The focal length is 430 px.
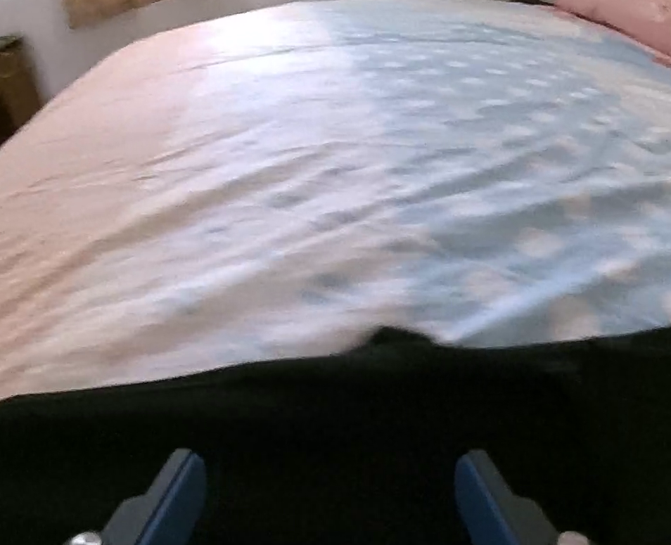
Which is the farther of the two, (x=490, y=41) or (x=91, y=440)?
(x=490, y=41)

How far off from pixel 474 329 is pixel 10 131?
7.441 feet

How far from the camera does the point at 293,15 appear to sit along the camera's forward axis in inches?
36.97

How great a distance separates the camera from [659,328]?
0.609ft

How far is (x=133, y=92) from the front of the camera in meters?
0.587

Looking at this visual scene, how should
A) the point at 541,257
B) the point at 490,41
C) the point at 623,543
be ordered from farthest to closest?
the point at 490,41 → the point at 541,257 → the point at 623,543

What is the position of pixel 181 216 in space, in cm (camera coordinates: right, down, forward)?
(-11.2, -4.4, 30.2)

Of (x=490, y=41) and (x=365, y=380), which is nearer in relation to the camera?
(x=365, y=380)

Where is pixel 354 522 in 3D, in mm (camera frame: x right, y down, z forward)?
(7, 87, 134)

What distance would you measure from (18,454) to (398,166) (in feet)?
1.018

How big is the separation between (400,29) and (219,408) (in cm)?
77.7

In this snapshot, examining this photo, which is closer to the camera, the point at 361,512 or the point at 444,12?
the point at 361,512

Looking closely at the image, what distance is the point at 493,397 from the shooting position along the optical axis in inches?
6.41

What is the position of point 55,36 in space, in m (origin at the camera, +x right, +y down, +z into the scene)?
(-1.399, -1.291, 1.625)

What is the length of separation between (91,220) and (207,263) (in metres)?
0.137

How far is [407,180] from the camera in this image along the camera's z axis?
310mm

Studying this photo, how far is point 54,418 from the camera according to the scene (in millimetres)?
155

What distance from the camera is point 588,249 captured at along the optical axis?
0.811 feet

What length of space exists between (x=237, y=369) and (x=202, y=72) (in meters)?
0.589

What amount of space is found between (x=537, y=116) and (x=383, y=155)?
19.6 centimetres

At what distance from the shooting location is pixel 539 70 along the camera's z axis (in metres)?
0.524

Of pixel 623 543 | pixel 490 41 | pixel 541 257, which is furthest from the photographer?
pixel 490 41

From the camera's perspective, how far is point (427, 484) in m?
0.142
